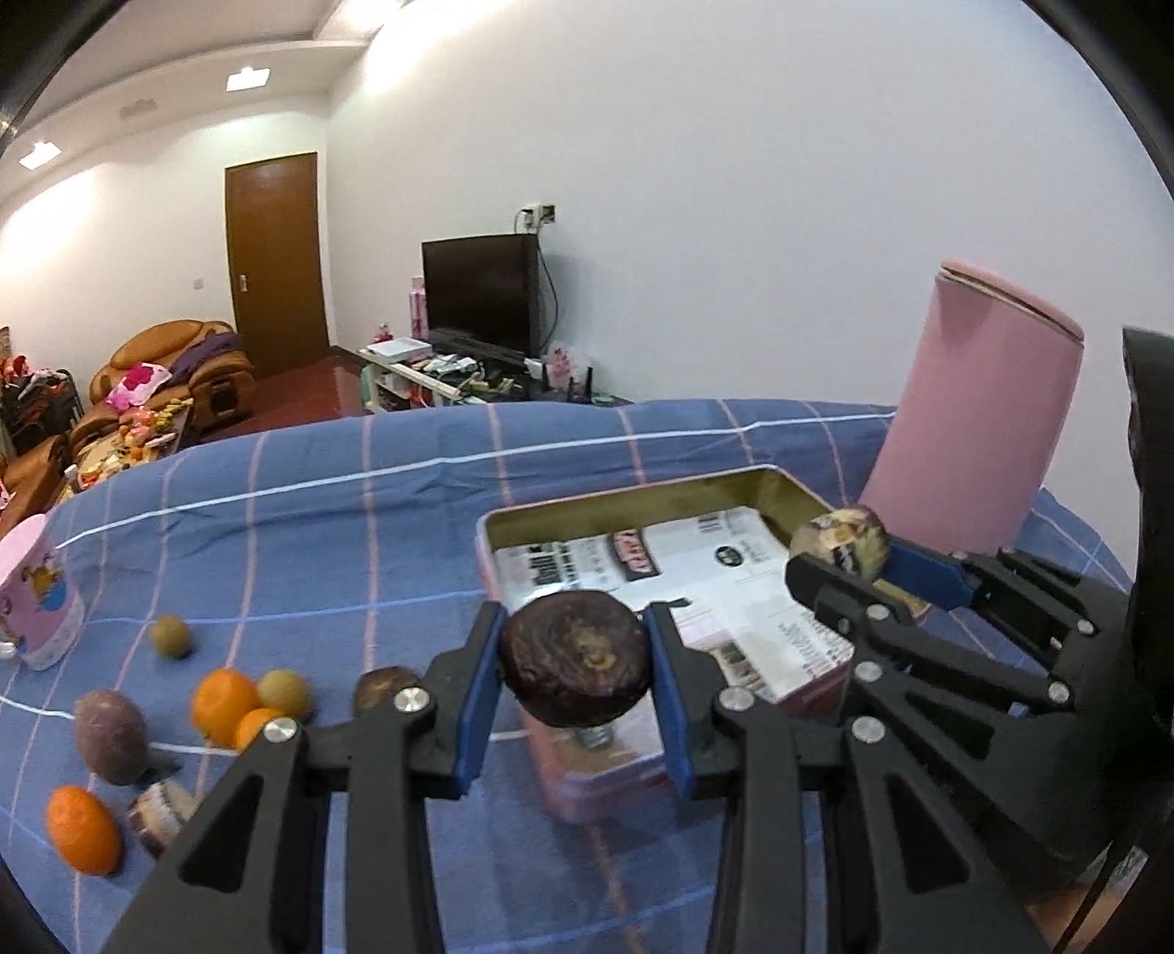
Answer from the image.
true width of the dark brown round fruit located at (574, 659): 4 centimeters
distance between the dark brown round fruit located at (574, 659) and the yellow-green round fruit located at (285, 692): 15 centimeters
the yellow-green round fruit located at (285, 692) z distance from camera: 16 centimeters
